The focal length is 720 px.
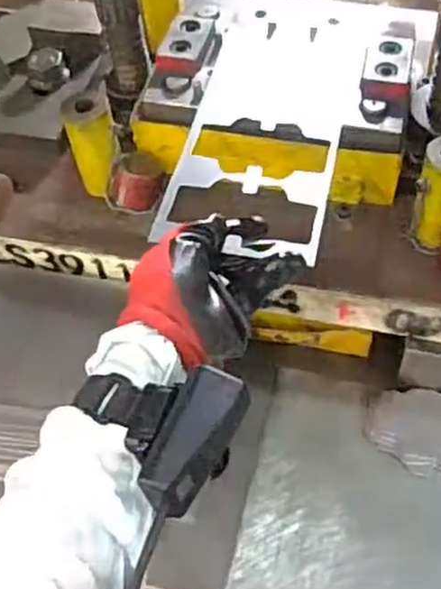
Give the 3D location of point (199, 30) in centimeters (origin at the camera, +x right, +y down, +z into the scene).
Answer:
(-1.9, -24.0, 63.1)

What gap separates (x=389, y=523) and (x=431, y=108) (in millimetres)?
352

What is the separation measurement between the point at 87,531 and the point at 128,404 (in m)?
0.063

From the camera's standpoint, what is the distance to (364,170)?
612 millimetres

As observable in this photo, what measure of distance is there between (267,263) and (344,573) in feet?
0.895

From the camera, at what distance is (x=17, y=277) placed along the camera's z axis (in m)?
0.667

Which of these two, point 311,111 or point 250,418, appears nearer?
point 311,111

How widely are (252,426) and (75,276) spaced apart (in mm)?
213

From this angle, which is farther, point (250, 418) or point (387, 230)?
point (250, 418)

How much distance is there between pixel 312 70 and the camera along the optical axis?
608 mm

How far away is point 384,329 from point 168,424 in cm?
29.1

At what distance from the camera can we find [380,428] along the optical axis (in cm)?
65.2

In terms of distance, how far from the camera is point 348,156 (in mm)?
602

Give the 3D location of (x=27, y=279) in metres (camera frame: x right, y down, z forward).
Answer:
(-0.175, -0.017, 0.671)

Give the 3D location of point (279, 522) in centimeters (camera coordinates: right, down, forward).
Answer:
(4.9, 18.2, 62.3)

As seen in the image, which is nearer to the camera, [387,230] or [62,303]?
[387,230]

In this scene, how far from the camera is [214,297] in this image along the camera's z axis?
0.476 meters

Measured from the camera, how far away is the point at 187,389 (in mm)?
386

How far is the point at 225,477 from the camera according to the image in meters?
0.663

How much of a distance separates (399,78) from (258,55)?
12.8cm

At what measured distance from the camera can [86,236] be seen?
2.203ft
